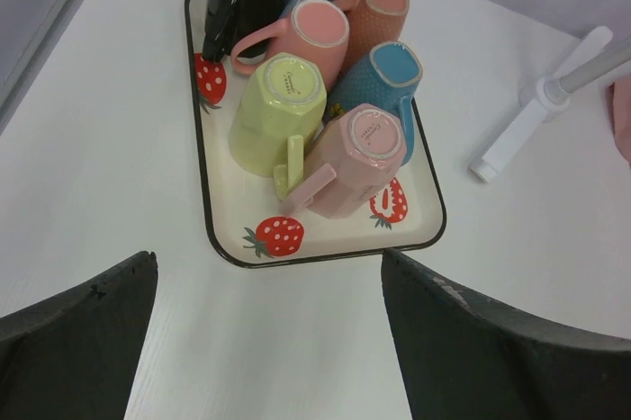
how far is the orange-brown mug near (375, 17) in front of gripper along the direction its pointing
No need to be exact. 316 mm
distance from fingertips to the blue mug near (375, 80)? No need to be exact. 271 mm
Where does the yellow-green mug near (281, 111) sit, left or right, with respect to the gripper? Right
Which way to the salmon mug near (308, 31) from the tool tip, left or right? Right
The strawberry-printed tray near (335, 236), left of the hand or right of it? Right
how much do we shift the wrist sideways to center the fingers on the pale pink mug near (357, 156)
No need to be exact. Right 73 mm
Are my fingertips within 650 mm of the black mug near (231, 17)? Yes
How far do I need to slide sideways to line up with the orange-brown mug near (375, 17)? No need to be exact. Right 108 mm
